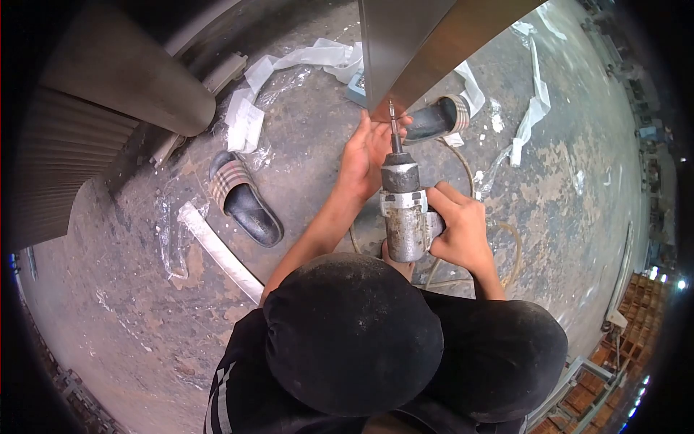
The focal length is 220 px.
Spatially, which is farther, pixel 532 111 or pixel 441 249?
pixel 532 111

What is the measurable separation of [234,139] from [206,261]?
33.2 cm

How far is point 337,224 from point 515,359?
28.2 cm

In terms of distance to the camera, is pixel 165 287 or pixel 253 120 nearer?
pixel 253 120

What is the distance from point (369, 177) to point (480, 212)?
0.530ft

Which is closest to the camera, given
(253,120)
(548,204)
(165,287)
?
(253,120)

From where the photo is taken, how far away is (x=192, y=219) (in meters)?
0.471

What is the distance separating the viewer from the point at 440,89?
1.756 ft

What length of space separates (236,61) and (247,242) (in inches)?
17.99

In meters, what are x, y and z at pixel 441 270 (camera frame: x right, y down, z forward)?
(0.263, 0.152, 0.610)

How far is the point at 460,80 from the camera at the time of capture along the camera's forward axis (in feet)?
1.810

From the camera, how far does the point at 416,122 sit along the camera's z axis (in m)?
0.503

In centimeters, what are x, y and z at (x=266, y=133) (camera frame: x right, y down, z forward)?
(-21.0, -20.9, 48.6)

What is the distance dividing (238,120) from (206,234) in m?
0.297

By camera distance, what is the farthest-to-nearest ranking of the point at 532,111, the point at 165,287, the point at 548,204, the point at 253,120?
the point at 548,204 > the point at 532,111 > the point at 165,287 > the point at 253,120

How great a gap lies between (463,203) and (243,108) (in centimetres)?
48.0

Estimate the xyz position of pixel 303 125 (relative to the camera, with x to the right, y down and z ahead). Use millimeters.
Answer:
(-119, -228, 501)

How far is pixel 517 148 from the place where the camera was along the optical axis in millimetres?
567

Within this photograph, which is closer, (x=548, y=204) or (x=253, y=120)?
(x=253, y=120)

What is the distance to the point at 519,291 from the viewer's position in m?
0.694

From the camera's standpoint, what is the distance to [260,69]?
416mm

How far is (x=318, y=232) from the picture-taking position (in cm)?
32.5

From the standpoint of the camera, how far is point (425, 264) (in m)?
0.595
